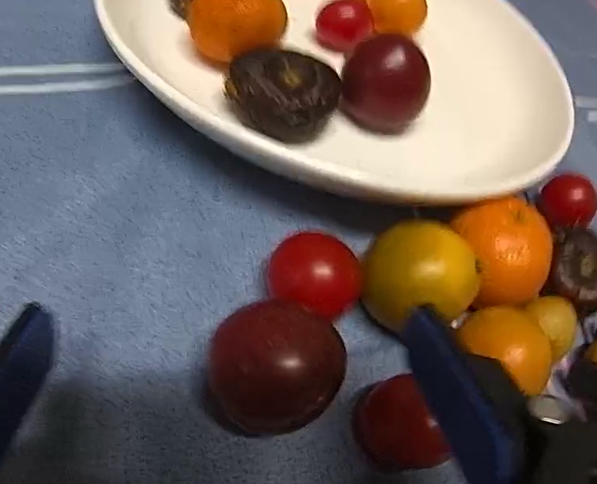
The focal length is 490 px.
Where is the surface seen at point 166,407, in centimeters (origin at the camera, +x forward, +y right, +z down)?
(13.6, -3.8, 5.0)

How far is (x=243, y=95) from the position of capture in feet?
0.58

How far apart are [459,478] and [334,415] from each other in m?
0.05

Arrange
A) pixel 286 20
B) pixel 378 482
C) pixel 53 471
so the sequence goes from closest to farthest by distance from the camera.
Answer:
pixel 53 471 < pixel 378 482 < pixel 286 20

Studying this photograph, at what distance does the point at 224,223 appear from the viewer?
175 mm

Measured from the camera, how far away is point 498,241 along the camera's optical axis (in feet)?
0.54

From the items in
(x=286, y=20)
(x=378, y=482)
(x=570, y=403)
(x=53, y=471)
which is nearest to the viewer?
(x=53, y=471)

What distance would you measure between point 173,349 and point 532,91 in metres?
0.23

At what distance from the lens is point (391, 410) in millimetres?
132

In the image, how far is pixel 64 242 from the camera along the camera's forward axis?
15.4cm

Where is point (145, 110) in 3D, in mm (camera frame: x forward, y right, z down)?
(194, -65, -56)

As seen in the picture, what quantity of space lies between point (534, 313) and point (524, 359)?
3.4 cm

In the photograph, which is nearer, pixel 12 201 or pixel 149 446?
pixel 149 446

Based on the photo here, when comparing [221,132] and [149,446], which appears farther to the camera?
[221,132]

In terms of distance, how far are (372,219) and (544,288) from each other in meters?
0.08

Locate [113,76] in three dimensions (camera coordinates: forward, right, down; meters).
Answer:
(0.201, -0.084, -0.075)

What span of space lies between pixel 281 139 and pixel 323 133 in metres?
0.02

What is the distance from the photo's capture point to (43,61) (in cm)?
19.6

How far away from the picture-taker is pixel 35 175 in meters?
0.16

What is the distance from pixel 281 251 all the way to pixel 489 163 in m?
0.12

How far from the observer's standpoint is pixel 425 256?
5.83 inches

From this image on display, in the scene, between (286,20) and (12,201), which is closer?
(12,201)

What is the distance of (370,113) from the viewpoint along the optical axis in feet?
0.65
